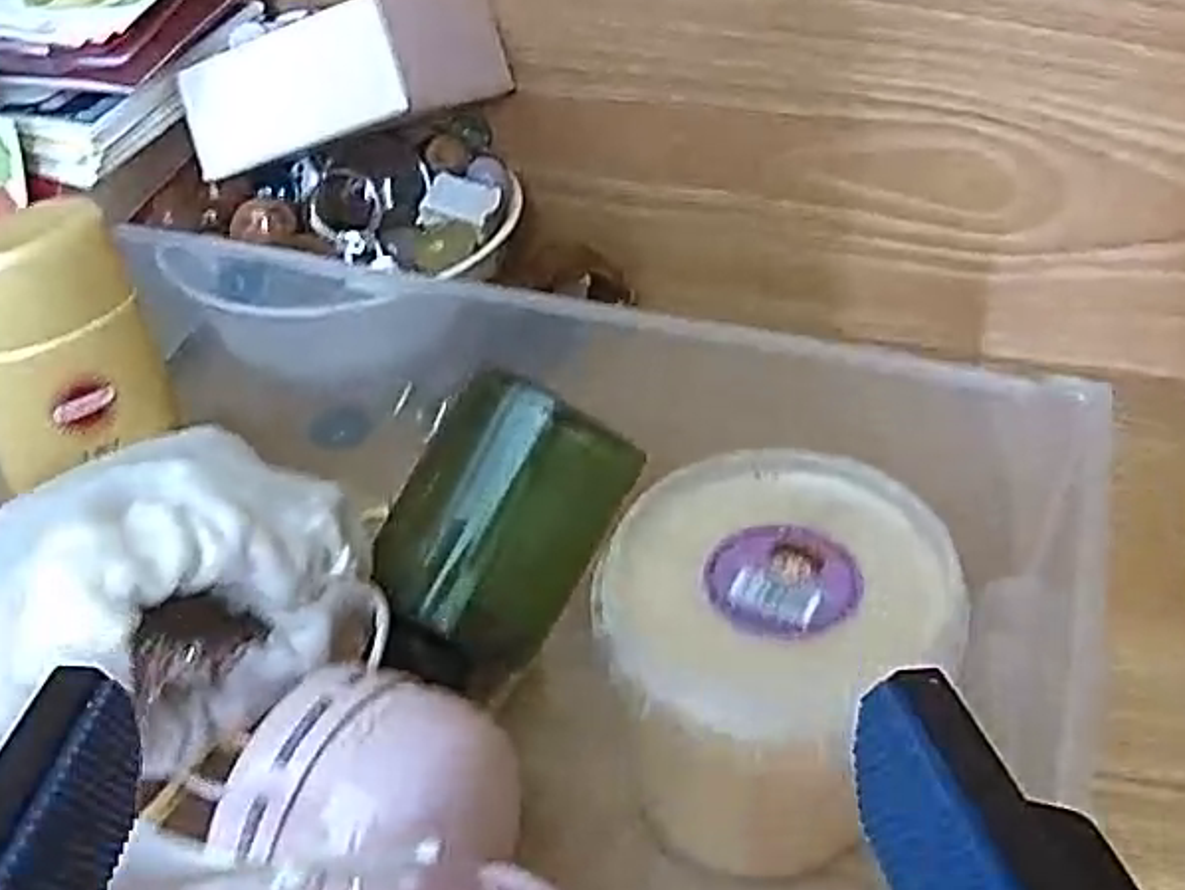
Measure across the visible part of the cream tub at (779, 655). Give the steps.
True size ≈ 8.3 cm
Edges: (655, 836), (857, 463)
Apparent size = sqrt((857 - 655)^2 + (836 - 463)^2) = 424 px
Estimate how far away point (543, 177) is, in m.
0.396
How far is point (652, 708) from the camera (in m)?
0.202
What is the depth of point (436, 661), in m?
0.239
